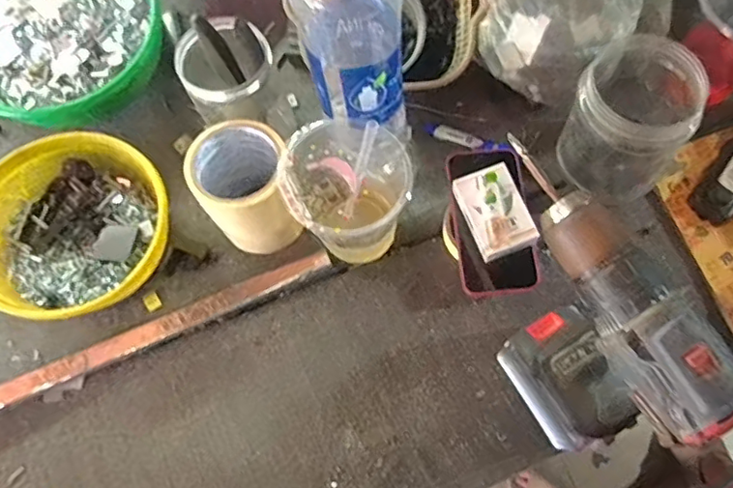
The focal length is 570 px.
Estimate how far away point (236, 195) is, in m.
0.529
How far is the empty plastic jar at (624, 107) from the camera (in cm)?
60.1
